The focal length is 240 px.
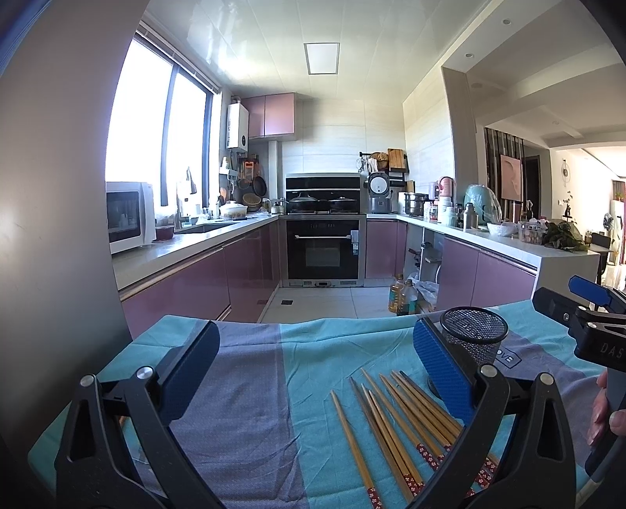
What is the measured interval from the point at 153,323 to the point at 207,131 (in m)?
2.279

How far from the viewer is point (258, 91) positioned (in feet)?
7.677

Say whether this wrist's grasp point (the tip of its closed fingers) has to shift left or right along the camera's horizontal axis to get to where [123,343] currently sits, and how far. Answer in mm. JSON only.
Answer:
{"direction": "left", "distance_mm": 380}

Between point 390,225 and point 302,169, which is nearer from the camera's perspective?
point 390,225

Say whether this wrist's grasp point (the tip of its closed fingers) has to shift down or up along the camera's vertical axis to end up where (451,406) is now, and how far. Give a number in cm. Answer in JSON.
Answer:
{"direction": "down", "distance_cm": 2.2}

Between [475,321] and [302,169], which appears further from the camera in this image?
[302,169]

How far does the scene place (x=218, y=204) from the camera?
221.4cm

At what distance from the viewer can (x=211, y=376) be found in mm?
259

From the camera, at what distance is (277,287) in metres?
2.620

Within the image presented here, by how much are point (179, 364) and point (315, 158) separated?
304.3cm

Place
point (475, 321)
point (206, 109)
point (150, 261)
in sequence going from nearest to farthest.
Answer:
point (475, 321) → point (150, 261) → point (206, 109)

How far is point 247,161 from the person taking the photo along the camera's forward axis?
2.728m

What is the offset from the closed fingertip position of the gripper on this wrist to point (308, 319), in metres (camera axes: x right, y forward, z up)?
(-0.056, 1.796, -0.507)

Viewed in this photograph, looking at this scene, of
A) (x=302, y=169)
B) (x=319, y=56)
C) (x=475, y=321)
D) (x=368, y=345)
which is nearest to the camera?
(x=475, y=321)

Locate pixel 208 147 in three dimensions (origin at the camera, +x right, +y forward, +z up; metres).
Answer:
(-1.116, 2.183, 1.109)

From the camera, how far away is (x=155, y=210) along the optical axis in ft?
4.196

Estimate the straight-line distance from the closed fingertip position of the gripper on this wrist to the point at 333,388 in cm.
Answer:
18.1

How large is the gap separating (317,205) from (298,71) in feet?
4.948

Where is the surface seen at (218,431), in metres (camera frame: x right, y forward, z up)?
(-0.097, 0.180, -0.179)

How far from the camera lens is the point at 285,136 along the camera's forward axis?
2.660 metres

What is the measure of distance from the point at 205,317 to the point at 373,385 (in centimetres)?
81.7

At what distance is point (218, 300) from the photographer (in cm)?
103.9

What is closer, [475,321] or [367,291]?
[475,321]

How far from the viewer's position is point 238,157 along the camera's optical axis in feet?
8.650

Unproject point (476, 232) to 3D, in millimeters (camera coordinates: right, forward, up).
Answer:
(857, 1070, 112)

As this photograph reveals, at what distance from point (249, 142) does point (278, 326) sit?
2.920 meters

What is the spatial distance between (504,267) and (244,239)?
1420 mm
